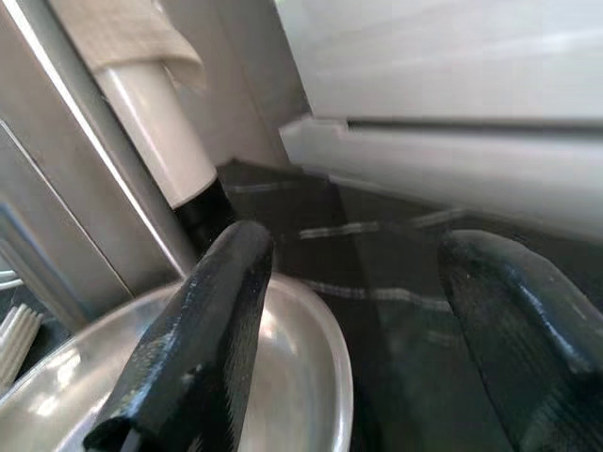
Estimate the true distance between the surface at (371, 329) and the surface at (60, 397). Report lengths in centimeters. About 17.5 centimeters.
Figure out whether the surface at (516, 293) or the surface at (60, 397) is nearer the camera. The surface at (516, 293).
In the actual world, the surface at (516, 293) is how far from the surface at (330, 87)? Report lengths in centimeters. About 37.0 centimeters.
Given the surface at (426, 46) and the surface at (371, 329), return the one closer to the camera. The surface at (371, 329).
which is nearer, the surface at (330, 87) or the surface at (539, 86) The surface at (539, 86).
